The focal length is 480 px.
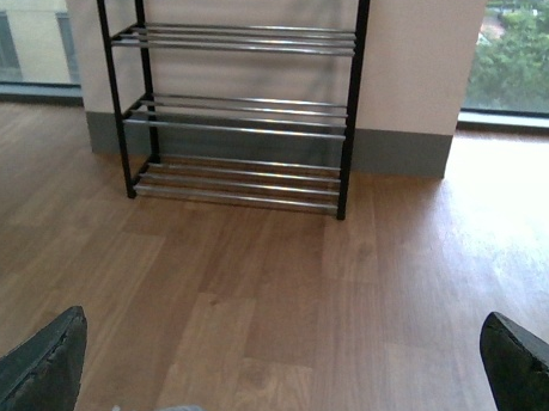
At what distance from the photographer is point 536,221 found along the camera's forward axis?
109.3 centimetres

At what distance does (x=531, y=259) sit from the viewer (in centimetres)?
96.7

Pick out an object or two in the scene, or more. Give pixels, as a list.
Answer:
- rack (239, 45)

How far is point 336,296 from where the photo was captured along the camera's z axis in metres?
0.860

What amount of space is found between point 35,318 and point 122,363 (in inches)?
7.78

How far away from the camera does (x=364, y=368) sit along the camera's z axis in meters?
0.722

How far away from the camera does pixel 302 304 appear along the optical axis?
2.761 feet

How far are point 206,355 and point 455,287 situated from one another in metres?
0.472

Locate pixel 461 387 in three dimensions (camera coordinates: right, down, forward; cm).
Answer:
(27.0, 26.5, 69.8)

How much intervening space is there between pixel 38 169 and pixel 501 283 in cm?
114.4

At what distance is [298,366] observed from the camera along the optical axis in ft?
2.364

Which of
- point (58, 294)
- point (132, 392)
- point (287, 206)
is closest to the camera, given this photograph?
point (132, 392)

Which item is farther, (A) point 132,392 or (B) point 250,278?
(B) point 250,278

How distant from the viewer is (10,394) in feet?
0.224

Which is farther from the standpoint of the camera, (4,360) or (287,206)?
(287,206)

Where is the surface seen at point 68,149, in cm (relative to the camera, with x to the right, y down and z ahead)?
(-60.1, -16.3, 135.9)

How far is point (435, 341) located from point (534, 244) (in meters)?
0.395

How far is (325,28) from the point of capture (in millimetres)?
1093
